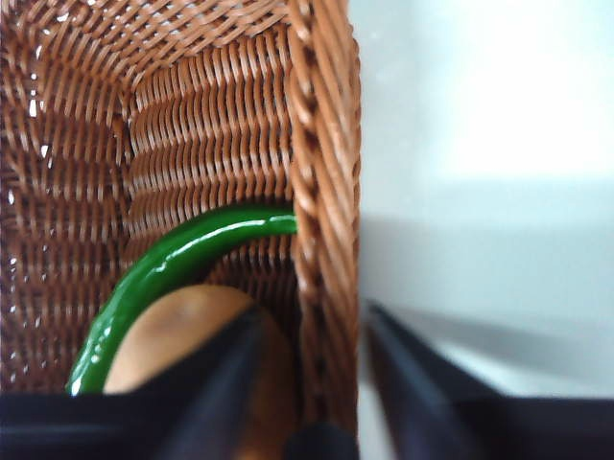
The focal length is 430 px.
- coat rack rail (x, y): can't see any coat rack rail
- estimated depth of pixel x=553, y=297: 0.134 meters
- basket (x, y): x=322, y=153
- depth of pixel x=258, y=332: 0.111 meters
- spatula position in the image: no spatula in this image
